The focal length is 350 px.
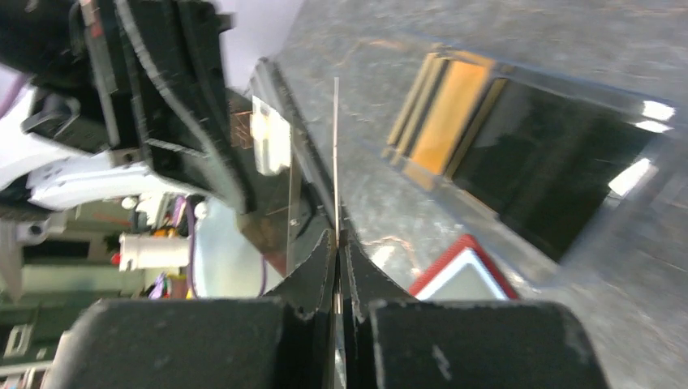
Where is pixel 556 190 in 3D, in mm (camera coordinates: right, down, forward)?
(130, -3, 212)

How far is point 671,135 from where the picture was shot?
180 millimetres

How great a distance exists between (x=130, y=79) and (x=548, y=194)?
25.4 cm

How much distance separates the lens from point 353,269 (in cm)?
9.7

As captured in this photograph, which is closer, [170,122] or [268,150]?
[268,150]

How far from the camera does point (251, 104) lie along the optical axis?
157 millimetres

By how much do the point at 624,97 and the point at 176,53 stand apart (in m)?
0.250

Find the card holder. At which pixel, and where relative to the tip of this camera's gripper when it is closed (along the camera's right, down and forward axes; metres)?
(568, 178), offset (0.136, -0.027, 0.058)

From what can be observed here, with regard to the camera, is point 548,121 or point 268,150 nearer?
point 268,150

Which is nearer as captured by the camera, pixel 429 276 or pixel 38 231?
pixel 429 276

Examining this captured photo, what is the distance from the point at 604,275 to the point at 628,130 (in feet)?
0.270

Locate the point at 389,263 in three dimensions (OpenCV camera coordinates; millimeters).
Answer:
(45, 65, 334)

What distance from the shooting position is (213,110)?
19.0 cm

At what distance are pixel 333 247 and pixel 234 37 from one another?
65.9cm

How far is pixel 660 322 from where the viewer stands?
174 mm

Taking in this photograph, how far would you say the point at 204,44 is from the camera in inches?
7.74

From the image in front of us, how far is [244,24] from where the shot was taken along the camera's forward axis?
0.649m

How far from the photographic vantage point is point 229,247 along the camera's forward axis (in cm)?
70.6
